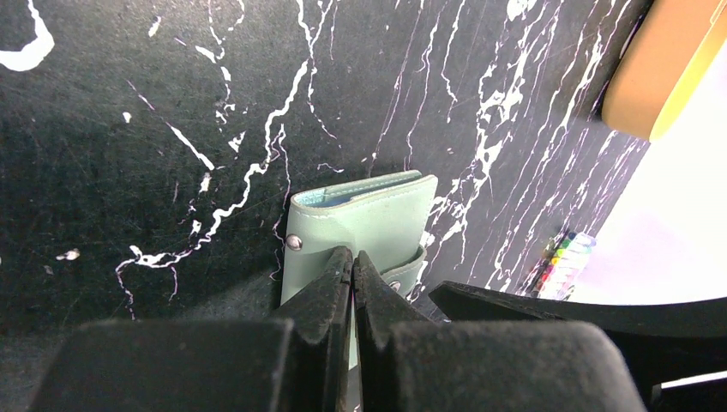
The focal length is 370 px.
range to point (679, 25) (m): 0.258
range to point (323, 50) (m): 0.115
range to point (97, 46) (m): 0.079
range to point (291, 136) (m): 0.122
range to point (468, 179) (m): 0.219
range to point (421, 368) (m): 0.031
